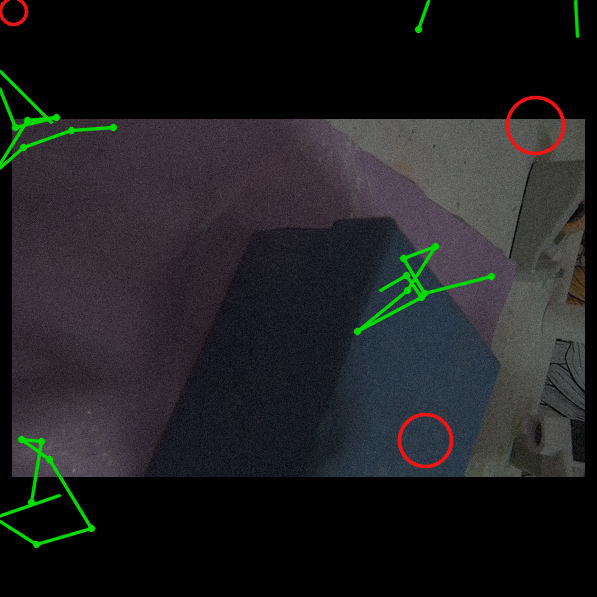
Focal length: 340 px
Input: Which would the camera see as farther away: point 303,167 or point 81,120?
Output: point 303,167
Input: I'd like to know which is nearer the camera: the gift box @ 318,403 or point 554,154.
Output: the gift box @ 318,403
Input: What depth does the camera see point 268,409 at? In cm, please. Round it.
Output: 11cm
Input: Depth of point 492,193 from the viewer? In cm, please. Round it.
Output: 33cm
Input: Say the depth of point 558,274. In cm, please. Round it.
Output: 38cm
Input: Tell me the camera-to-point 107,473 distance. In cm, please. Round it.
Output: 13cm
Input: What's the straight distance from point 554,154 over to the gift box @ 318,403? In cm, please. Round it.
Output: 51cm
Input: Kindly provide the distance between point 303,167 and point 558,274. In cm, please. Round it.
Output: 35cm
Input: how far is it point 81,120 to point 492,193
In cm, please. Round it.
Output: 34cm
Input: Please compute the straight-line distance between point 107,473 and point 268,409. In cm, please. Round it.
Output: 7cm
